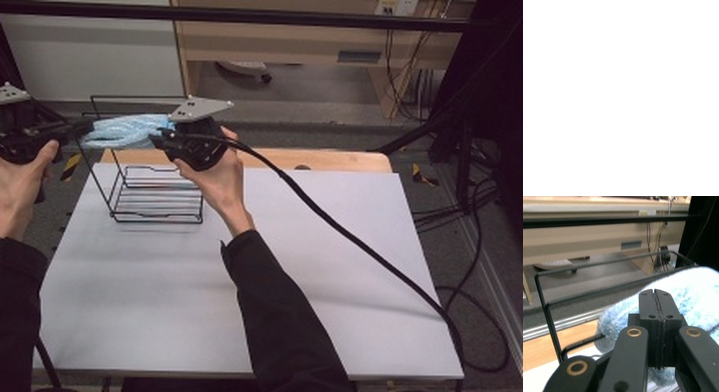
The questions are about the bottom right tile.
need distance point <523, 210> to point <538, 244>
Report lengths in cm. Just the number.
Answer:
23.8
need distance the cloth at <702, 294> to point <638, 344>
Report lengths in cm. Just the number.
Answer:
7.9
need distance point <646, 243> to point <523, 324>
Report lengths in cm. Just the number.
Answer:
122.5
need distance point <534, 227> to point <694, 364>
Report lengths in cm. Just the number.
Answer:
98.1
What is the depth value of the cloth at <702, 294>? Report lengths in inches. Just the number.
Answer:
4.8
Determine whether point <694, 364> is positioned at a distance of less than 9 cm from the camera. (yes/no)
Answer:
yes
